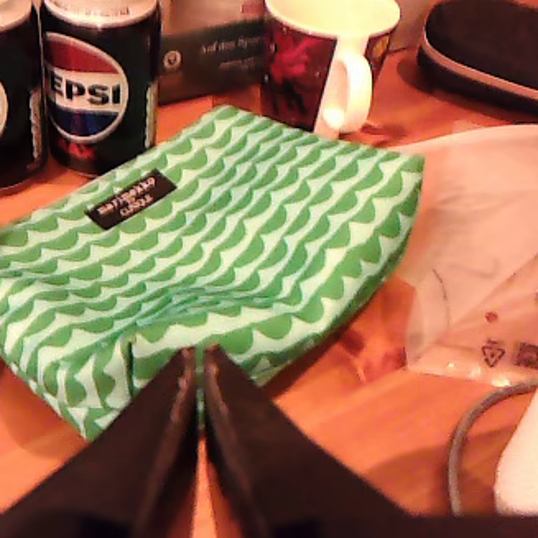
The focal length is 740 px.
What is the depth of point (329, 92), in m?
0.459
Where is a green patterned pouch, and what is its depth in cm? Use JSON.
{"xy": [188, 259], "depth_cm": 37.1}
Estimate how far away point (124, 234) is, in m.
0.389
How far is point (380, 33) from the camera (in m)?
0.444
